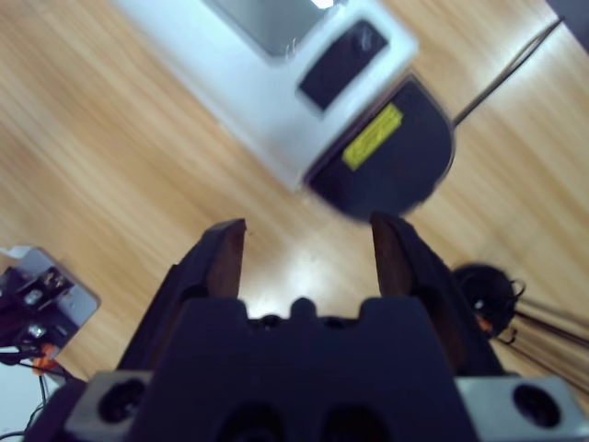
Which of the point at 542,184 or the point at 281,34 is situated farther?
the point at 542,184

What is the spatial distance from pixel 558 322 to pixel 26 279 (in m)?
0.718

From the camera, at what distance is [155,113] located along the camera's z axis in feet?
1.089

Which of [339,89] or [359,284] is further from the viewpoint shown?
[359,284]

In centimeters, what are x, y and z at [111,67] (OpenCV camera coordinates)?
(-22.9, -20.1, 32.4)

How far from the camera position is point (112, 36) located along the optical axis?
1.050 feet

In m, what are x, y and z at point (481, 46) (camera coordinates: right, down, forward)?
(0.229, -0.240, 0.342)

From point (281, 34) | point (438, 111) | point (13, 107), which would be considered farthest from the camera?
point (13, 107)

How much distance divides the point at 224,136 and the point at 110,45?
0.561 feet

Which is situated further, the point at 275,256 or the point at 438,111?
the point at 275,256

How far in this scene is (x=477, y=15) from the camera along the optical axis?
338mm

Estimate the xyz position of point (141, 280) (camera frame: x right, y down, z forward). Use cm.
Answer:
(-20.6, 5.9, 35.0)

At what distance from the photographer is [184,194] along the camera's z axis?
1.125 feet

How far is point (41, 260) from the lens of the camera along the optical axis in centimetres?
33.3

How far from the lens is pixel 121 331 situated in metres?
0.354

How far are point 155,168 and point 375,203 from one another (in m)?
0.283

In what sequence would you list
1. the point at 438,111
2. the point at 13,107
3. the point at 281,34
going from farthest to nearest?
the point at 13,107 → the point at 438,111 → the point at 281,34

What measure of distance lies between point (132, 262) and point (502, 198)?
49.2cm

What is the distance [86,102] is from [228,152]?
0.179 meters

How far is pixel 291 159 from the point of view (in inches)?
6.47

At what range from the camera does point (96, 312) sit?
35.0 centimetres

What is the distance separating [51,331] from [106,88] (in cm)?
30.3

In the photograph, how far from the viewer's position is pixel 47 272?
321 mm
